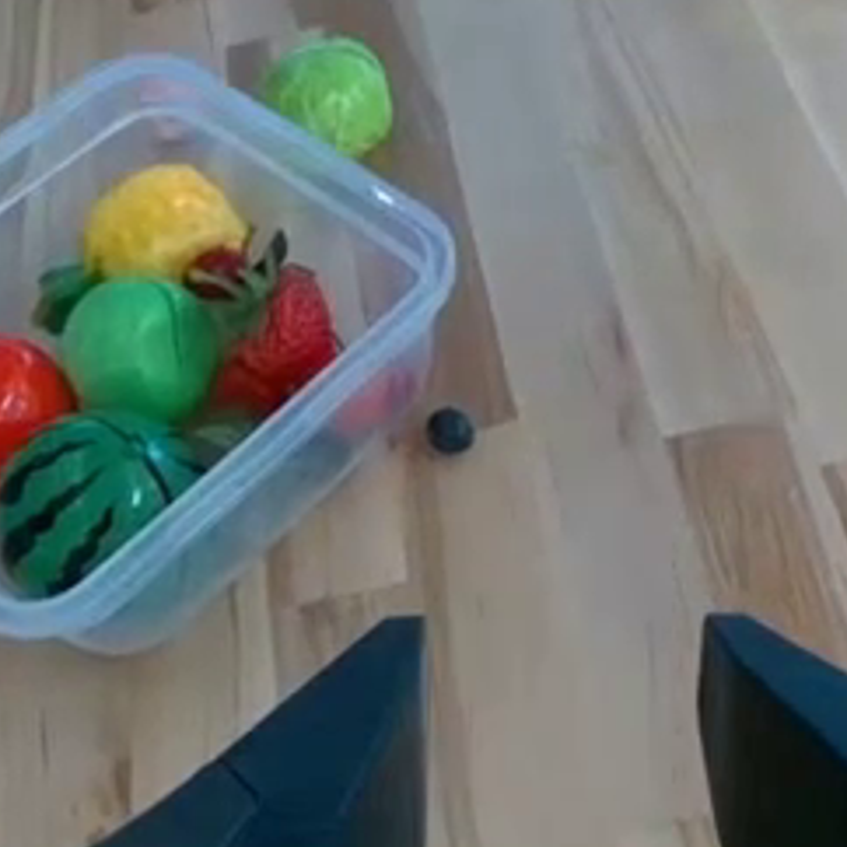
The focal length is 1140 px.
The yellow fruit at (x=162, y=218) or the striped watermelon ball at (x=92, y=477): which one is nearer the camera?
The striped watermelon ball.

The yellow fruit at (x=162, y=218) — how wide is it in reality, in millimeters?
53 millimeters.

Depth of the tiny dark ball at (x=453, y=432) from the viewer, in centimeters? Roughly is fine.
38 centimeters.

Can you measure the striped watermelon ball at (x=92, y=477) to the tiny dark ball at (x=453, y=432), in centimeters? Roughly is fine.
12 centimeters.

